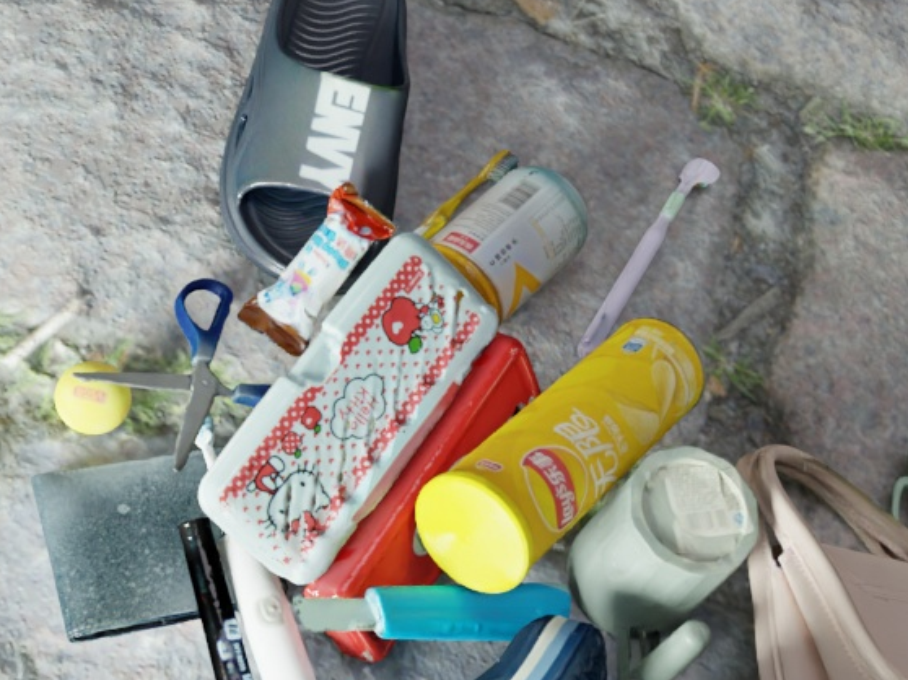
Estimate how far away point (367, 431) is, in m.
0.786
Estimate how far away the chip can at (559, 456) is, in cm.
85.5
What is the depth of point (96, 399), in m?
0.803
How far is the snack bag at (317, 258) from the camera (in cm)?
87.9
